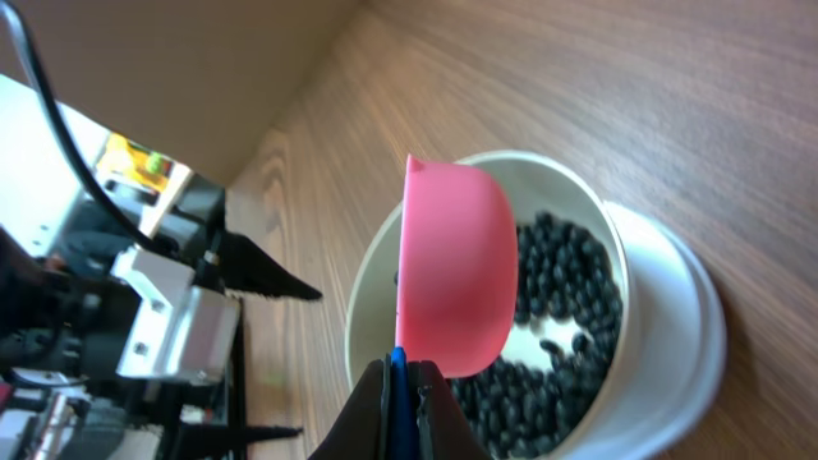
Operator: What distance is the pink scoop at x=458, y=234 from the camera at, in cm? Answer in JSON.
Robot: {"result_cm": 11.8}
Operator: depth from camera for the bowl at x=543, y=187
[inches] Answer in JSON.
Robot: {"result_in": 9.1}
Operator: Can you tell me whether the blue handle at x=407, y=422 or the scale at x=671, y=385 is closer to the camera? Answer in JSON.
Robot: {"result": "blue handle"}
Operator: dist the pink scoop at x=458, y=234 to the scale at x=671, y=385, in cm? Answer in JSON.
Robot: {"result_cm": 14.4}
